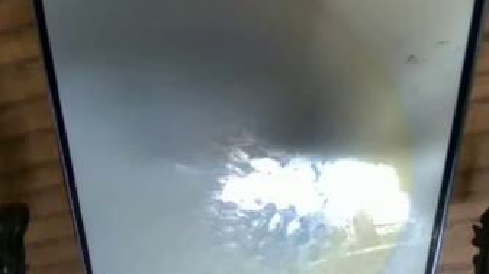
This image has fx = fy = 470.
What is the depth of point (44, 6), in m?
0.078
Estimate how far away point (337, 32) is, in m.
0.080
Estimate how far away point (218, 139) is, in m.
0.088
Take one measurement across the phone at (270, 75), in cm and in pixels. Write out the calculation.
Physical size ≈ 7.5 cm
Edge pixels: (48, 77), (472, 74)
Size in pixels = √((472 − 48)² + (77 − 74)²) = 424 px
